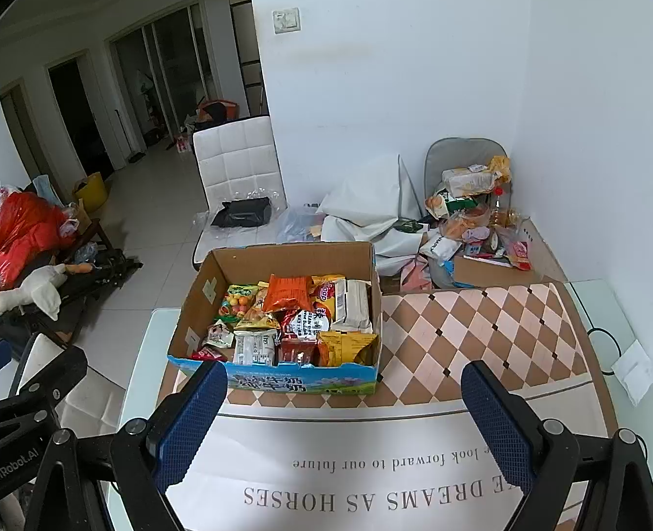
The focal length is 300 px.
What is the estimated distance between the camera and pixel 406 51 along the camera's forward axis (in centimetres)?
82.6

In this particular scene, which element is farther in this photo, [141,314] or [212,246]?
[141,314]

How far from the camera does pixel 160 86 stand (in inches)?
123.26

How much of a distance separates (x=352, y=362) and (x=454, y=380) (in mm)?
195

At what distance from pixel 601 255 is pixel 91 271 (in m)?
2.40

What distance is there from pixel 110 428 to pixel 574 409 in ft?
3.69

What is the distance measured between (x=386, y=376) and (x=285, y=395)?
0.18 meters

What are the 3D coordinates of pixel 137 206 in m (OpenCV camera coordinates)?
(-1.867, -0.598, 2.527)

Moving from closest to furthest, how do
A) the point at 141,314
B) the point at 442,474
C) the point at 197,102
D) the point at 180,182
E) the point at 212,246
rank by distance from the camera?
the point at 442,474
the point at 212,246
the point at 141,314
the point at 180,182
the point at 197,102

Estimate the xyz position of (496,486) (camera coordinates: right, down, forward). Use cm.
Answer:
(25.5, 33.6, 31.2)

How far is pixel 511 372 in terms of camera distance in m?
0.44

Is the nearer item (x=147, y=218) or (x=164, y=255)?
(x=164, y=255)

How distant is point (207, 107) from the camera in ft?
10.07

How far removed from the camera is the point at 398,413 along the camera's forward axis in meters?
0.43

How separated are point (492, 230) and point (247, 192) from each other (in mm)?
1101

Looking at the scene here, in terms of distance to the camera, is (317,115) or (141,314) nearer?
(317,115)

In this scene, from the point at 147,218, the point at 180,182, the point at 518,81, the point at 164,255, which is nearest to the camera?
the point at 518,81

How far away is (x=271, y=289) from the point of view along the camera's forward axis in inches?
21.49

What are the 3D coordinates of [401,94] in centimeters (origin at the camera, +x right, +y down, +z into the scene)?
(26.1, -62.3, 94.6)

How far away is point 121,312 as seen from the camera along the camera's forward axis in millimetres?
1594

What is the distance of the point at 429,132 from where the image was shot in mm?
1041

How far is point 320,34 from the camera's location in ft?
2.62

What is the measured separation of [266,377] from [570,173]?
0.99 metres
